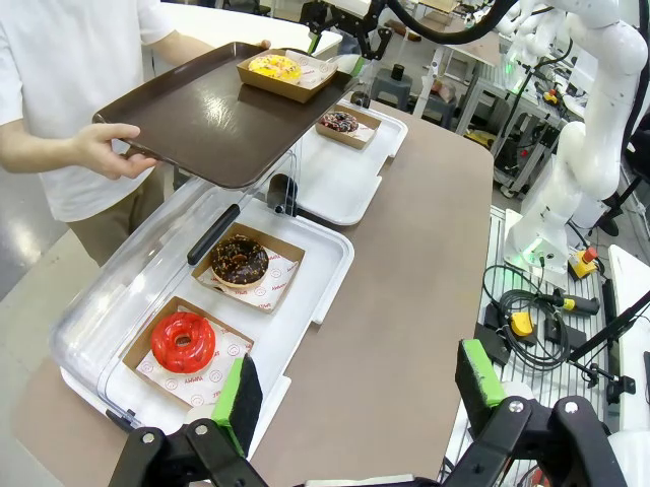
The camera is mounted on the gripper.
<question>To bring the chocolate donut at x=240, y=261 to the brown cardboard box at x=371, y=122, is the motion to the right or to the left in the image?
(a) left
(b) right</question>
<answer>(b)</answer>
<question>To drag the red glazed donut at x=184, y=340 across to the yellow donut at x=276, y=66, does it go up or down in the image?
(a) down
(b) up</question>
<answer>(b)</answer>
<question>Is the chocolate donut at x=240, y=261 too wide to go between the gripper's fingers at their full opening of 55 mm?
(a) No
(b) Yes</question>
<answer>(b)</answer>
<question>In the picture, would the red glazed donut at x=184, y=340 be moved right or left to get to the brown cardboard box at x=371, y=122?
(a) left
(b) right</question>
<answer>(b)</answer>
